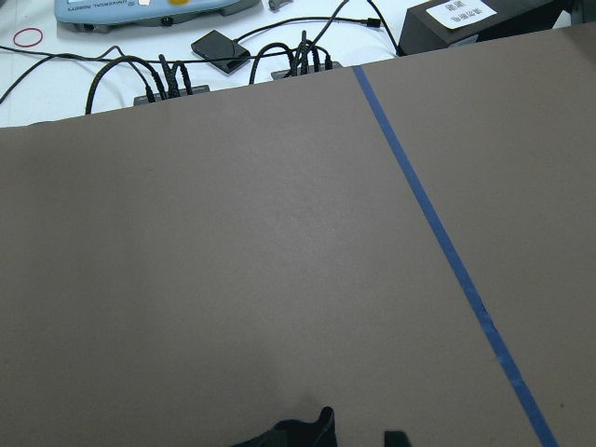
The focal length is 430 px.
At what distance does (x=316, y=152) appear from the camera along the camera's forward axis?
38.7cm

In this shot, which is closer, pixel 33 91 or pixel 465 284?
pixel 465 284

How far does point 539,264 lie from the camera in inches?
13.21

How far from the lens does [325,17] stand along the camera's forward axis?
0.648 meters

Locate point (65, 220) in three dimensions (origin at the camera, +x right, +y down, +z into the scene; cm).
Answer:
(-18.5, -0.1, 34.1)

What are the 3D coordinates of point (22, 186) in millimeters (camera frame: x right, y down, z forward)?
(-229, -29, 356)

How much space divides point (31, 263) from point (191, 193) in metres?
0.129

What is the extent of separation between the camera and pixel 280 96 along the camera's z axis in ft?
1.381

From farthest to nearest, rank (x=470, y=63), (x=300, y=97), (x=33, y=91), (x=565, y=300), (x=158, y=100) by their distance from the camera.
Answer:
(x=33, y=91) > (x=158, y=100) > (x=470, y=63) > (x=300, y=97) > (x=565, y=300)

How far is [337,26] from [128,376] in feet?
1.829

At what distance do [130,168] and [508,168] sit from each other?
0.332 metres

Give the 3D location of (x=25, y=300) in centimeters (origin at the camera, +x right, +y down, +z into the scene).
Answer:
(-19.6, 5.6, 30.7)

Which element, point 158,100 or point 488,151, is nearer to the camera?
point 488,151

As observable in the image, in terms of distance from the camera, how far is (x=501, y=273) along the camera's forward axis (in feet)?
1.087

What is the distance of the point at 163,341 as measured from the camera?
29.6 cm

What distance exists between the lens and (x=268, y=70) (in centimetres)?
57.6

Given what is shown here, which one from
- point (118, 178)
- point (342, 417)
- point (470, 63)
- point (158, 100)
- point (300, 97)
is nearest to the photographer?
point (342, 417)

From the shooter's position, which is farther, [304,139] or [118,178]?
[304,139]

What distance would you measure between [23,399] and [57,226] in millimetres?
128

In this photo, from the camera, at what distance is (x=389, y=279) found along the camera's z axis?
1.068 feet

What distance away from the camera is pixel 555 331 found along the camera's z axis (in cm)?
30.9

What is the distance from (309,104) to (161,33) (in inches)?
13.08

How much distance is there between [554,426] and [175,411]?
24.4cm
